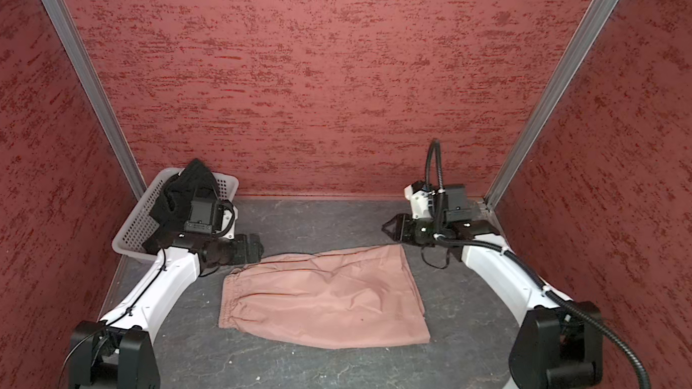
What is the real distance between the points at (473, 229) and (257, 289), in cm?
54.6
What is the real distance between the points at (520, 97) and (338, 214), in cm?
60.5
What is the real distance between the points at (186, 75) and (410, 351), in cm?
89.9
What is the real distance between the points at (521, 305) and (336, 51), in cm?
69.2
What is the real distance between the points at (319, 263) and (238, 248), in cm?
31.3
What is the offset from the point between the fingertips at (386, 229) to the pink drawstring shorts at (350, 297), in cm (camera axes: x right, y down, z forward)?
-8.6, 17.7, 3.6
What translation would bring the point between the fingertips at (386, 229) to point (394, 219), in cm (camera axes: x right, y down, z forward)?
0.2, -2.4, -6.9
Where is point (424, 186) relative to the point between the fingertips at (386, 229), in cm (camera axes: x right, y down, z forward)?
6.4, -9.5, -9.0
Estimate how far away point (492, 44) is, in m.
0.878
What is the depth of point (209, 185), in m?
1.133
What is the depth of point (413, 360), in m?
0.892
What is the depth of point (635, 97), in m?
0.740
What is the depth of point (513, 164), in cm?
113.5
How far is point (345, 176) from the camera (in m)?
1.198
